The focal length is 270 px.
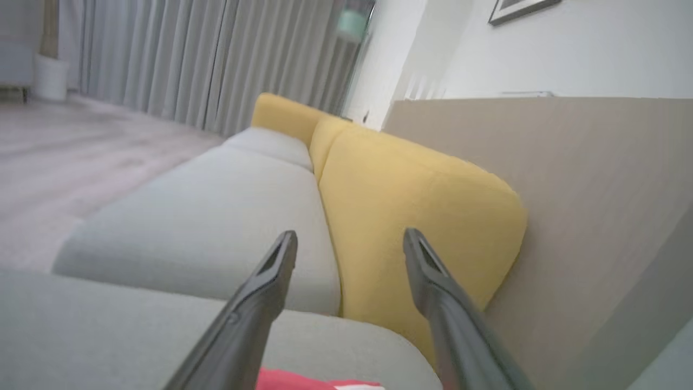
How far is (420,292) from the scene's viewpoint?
0.286ft

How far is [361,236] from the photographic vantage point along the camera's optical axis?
64.1 centimetres

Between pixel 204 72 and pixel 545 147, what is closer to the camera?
pixel 545 147

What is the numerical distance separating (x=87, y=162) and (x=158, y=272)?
1.523 meters

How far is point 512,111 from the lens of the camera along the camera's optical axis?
721mm

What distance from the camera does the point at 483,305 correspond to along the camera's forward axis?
595 millimetres

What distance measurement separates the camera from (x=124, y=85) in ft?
9.552

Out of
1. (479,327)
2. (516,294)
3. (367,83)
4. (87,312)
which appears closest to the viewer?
(479,327)

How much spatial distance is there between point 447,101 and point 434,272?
115.3 cm

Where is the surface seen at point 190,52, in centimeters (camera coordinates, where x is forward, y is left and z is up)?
(291.7, 175.5, 183.7)

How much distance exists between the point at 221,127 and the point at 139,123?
873mm

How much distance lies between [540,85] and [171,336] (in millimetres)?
1312

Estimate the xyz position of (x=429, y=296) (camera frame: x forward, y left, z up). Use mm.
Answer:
(83, -26, -25)

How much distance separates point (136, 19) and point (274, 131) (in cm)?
209.9

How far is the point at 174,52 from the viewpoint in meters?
2.886

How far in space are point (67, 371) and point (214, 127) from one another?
351.6 cm

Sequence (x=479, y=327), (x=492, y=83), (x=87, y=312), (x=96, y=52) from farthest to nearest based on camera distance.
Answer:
1. (x=96, y=52)
2. (x=492, y=83)
3. (x=87, y=312)
4. (x=479, y=327)

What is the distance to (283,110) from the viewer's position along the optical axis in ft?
8.329

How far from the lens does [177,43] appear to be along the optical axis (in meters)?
2.861

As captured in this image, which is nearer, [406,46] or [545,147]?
[545,147]

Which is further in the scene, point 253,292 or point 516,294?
point 516,294

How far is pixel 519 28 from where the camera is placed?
1.144m

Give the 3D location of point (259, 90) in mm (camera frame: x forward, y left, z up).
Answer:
(3176, 1055, 1506)
